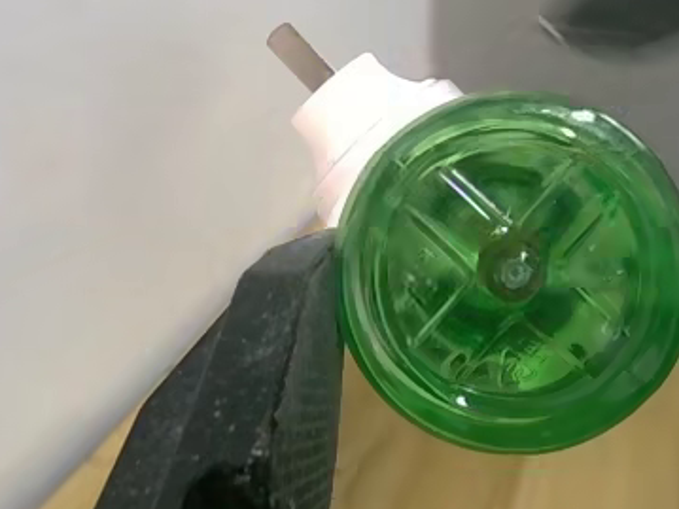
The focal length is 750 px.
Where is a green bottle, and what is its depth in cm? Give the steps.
Position in the image: (517, 267)
Endpoints: (516, 95), (516, 451)
Size in pixels = 451 - 95 = 356 px
Real size ≈ 4.5 cm
Depth = focal length · real size / size in pixels = 750 · 4.5 / 356 = 9.5 cm
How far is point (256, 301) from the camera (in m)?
0.08
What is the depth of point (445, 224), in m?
0.10
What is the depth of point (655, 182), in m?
0.09
